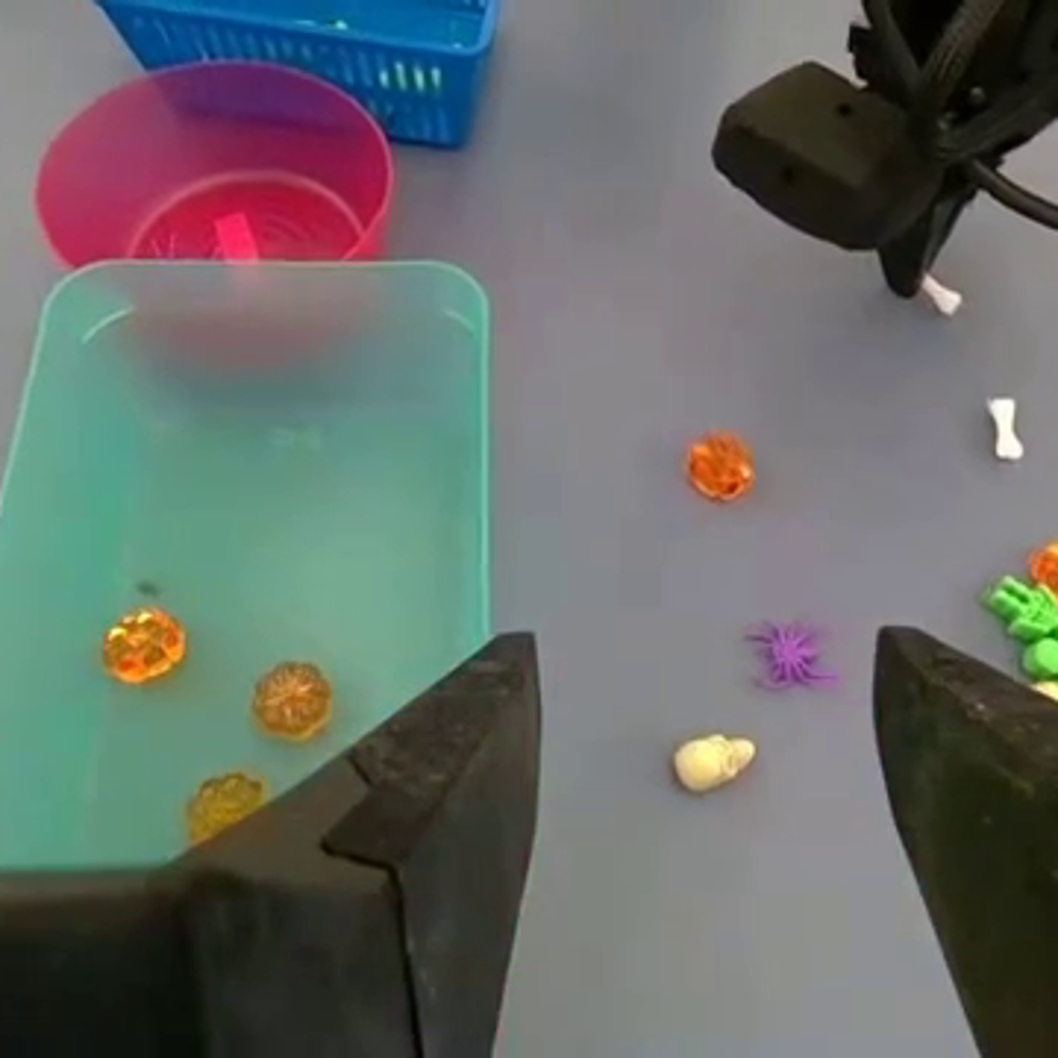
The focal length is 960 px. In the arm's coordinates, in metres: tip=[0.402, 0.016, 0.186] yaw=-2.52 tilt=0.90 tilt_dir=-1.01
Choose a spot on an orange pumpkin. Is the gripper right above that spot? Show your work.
Orange pumpkin: pixel (721, 465)
Going straight down, the gripper lands at: (592, 933)
Error right in the picture ≈ 0.042 m
Error up in the picture ≈ 0.153 m
Picture right, in the arm's axes = (cos(yaw), sin(yaw)) = (cos(-2.52), sin(-2.52)) = (-0.813, -0.582)
Picture up, in the arm's axes = (-sin(yaw), cos(yaw)) = (0.582, -0.813)
Move = error right × picture right + error up × picture up = 0.042 × (-0.813, -0.582) + 0.153 × (0.582, -0.813) = (0.055, -0.149) m
Target = tip + move = (0.402, 0.016) + (0.055, -0.149) = (0.457, -0.133) m
Length of the move = √(0.055² + (-0.149)²) = 0.159 m
Lined up (within 0.02 m)? 0.159 ≥ 0.02, so no
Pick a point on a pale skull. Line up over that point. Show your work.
Pale skull: pixel (709, 762)
Going straight down, the gripper lands at: (592, 933)
Error right in the picture ≈ 0.033 m
Error up in the picture ≈ 0.046 m
Picture right, in the arm's axes = (cos(yaw), sin(yaw)) = (cos(-2.52), sin(-2.52)) = (-0.813, -0.582)
Picture up, in the arm's axes = (-sin(yaw), cos(yaw)) = (0.582, -0.813)
Move = error right × picture right + error up × picture up = 0.033 × (-0.813, -0.582) + 0.046 × (0.582, -0.813) = (0.000, -0.057) m
Target = tip + move = (0.402, 0.016) + (0.000, -0.057) = (0.402, -0.041) m
Length of the move = √(0.000² + (-0.057)²) = 0.057 m
Already lined up (within 0.02 m)? 0.057 ≥ 0.02, so no
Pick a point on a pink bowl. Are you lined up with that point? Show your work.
Pink bowl: pixel (218, 192)
Going straight down, the gripper lands at: (592, 933)
Error right in the picture ≈ -0.156 m
Error up in the picture ≈ 0.269 m
Picture right, in the arm's axes = (cos(yaw), sin(yaw)) = (cos(-2.52), sin(-2.52)) = (-0.813, -0.582)
Picture up, in the arm's axes = (-sin(yaw), cos(yaw)) = (0.582, -0.813)
Move = error right × picture right + error up × picture up = -0.156 × (-0.813, -0.582) + 0.269 × (0.582, -0.813) = (0.283, -0.128) m
Target = tip + move = (0.402, 0.016) + (0.283, -0.128) = (0.685, -0.112) m
Length of the move = √(0.283² + (-0.128)²) = 0.311 m
Lined up (within 0.02 m)? 0.311 ≥ 0.02, so no
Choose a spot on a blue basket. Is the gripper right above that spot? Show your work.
Blue basket: pixel (310, 54)
Going straight down, the gripper lands at: (592, 933)
Error right in the picture ≈ -0.118 m
Error up in the picture ≈ 0.299 m
Picture right, in the arm's axes = (cos(yaw), sin(yaw)) = (cos(-2.52), sin(-2.52)) = (-0.813, -0.582)
Picture up, in the arm's axes = (-sin(yaw), cos(yaw)) = (0.582, -0.813)
Move = error right × picture right + error up × picture up = -0.118 × (-0.813, -0.582) + 0.299 × (0.582, -0.813) = (0.270, -0.174) m
Target = tip + move = (0.402, 0.016) + (0.270, -0.174) = (0.672, -0.158) m
Length of the move = √(0.270² + (-0.174)²) = 0.321 m
Lined up (within 0.02 m)? 0.321 ≥ 0.02, so no
